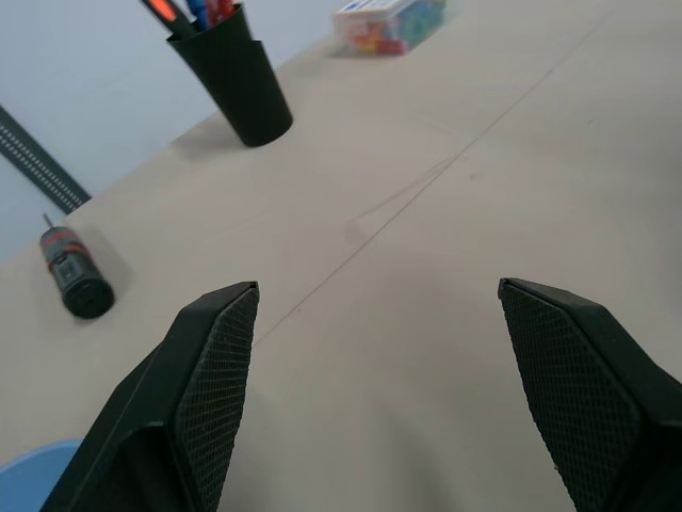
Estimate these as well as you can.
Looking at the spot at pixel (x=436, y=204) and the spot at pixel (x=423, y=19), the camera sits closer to the spot at pixel (x=436, y=204).
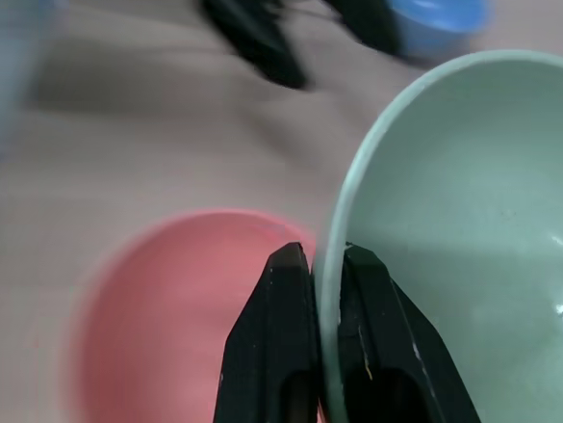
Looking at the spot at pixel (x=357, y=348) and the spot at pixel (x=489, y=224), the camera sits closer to the spot at pixel (x=357, y=348).
